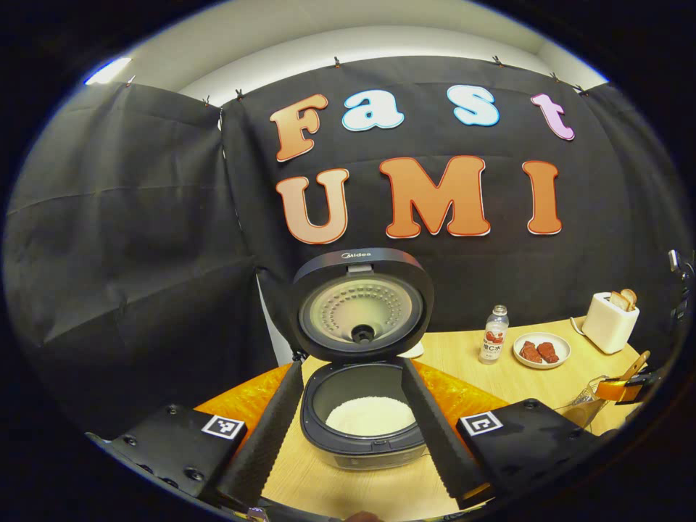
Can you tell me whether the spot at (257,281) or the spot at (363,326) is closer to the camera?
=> The spot at (363,326)
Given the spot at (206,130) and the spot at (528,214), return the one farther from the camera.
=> The spot at (206,130)
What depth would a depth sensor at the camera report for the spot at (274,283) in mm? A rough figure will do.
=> 1091 mm
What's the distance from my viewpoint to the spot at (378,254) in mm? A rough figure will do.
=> 305 mm
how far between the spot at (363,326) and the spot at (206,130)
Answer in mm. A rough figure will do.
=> 1208 mm
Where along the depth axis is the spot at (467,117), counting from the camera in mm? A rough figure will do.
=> 582 mm
